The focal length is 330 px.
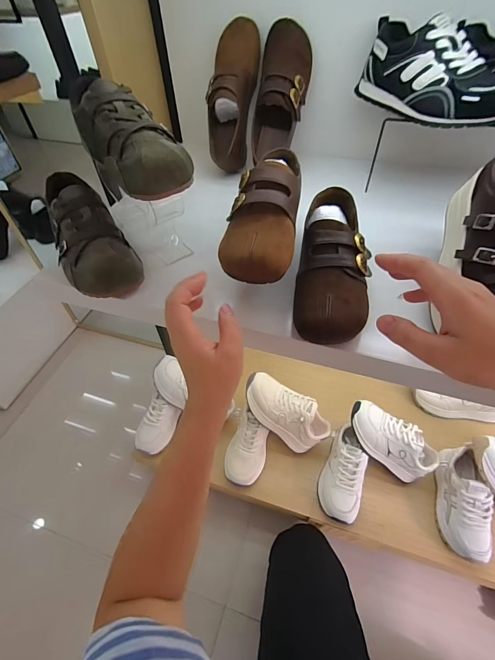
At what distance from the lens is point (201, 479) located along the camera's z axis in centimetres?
34.5

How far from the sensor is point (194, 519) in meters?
0.347

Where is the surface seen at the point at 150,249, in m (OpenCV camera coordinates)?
(-0.150, -0.125, 0.515)

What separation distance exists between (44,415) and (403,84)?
1465 millimetres

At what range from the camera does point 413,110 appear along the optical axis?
1.596 ft

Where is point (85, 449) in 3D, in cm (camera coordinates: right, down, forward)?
(-78.6, 58.0, 160.7)

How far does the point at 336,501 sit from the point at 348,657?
0.248 m

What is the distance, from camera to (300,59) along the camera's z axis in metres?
0.559

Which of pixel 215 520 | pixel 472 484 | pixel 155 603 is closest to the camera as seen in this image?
pixel 155 603

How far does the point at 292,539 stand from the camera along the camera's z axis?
2.426ft

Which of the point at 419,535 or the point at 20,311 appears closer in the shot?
the point at 419,535

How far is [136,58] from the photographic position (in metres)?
0.619

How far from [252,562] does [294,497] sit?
7.42 inches

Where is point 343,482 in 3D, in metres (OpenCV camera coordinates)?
(0.215, 0.342, 0.743)

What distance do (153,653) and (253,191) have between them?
16.62 inches

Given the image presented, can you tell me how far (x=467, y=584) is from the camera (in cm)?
74.7

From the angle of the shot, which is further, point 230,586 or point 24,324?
point 24,324

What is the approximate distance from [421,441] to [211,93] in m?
0.813

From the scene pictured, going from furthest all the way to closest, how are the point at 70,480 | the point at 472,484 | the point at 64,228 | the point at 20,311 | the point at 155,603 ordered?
the point at 70,480
the point at 20,311
the point at 472,484
the point at 64,228
the point at 155,603

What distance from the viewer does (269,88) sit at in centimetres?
54.2

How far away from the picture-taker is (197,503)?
348mm

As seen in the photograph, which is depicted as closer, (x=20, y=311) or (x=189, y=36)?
(x=189, y=36)

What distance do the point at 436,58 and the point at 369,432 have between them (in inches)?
26.35
